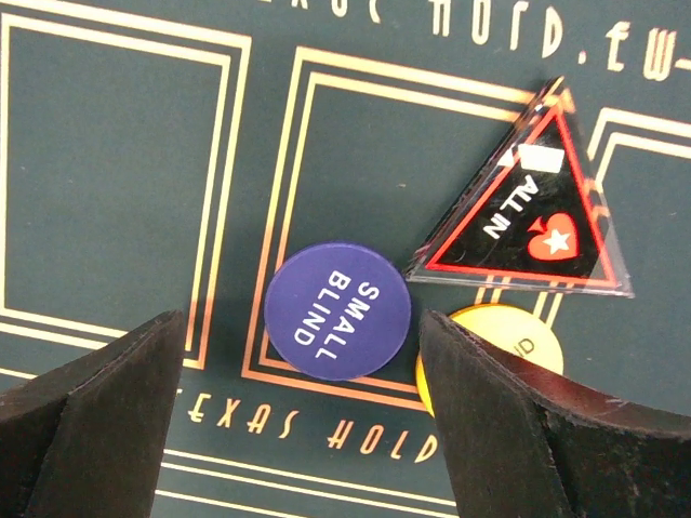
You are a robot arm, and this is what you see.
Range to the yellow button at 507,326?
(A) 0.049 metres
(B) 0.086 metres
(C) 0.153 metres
(C)
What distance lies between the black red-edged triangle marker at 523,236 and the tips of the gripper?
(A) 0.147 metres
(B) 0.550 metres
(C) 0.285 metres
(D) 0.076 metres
(D)
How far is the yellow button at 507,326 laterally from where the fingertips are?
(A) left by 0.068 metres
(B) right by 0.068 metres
(B)
